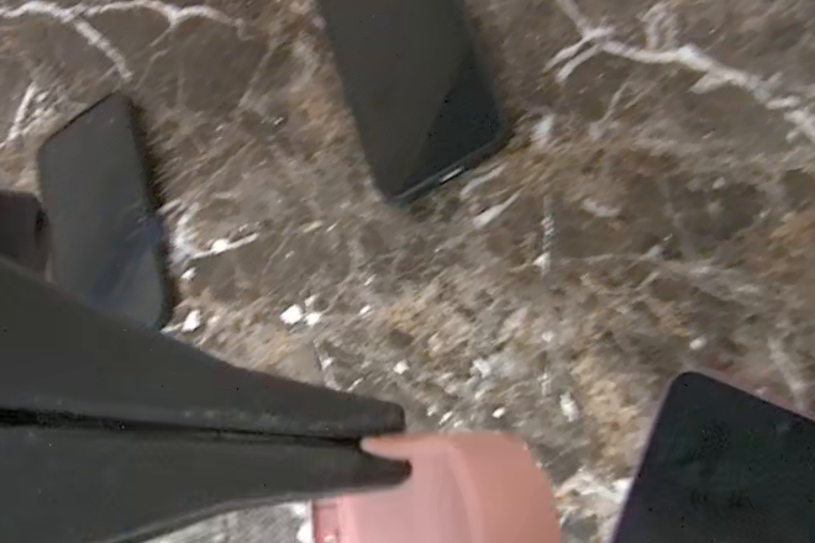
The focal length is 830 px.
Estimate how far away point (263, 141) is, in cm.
45.2
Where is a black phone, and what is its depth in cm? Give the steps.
Position in the image: (431, 121)
Endpoints: (341, 79), (473, 30)
Span in pixels = sqrt((473 - 341)^2 + (79 - 30)^2) = 141 px
Real span ≈ 7.3 cm
Depth = focal length * real span / span in pixels = 830 * 7.3 / 141 = 43.0 cm
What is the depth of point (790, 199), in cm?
32.5
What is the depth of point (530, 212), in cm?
37.1
